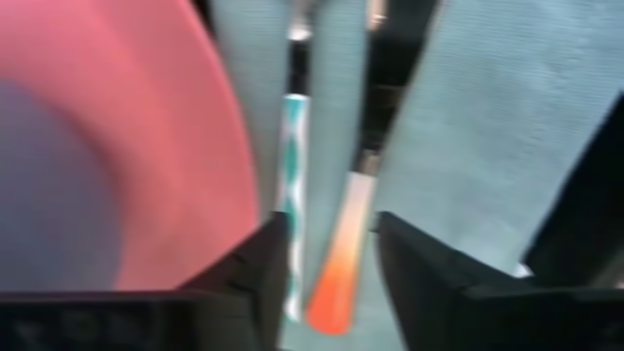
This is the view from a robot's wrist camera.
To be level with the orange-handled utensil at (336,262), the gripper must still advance 0.8 inches.
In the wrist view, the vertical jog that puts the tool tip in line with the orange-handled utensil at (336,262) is 1.1 inches down.
